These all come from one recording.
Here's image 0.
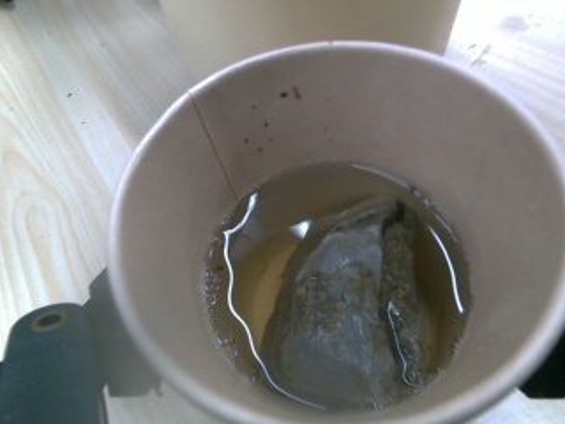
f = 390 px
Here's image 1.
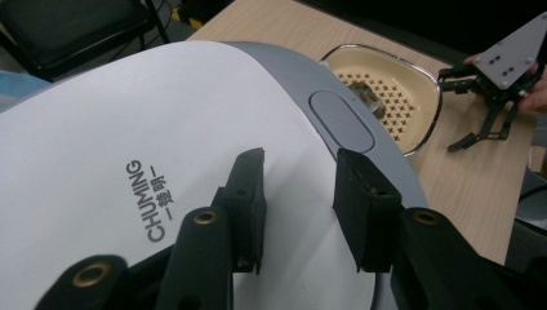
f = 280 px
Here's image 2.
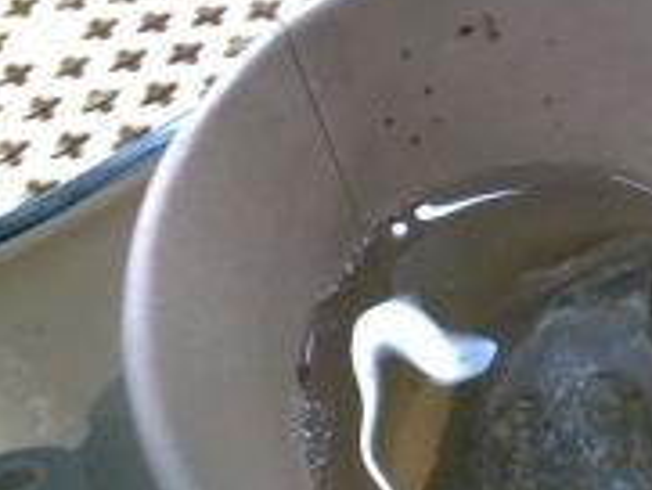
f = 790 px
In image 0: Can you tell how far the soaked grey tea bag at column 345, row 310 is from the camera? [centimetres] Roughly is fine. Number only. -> 8
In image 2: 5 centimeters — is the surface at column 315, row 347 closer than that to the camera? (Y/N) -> N
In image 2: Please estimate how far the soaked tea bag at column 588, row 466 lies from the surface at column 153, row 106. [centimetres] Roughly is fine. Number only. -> 11
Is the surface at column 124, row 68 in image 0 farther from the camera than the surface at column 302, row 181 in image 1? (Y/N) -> Y
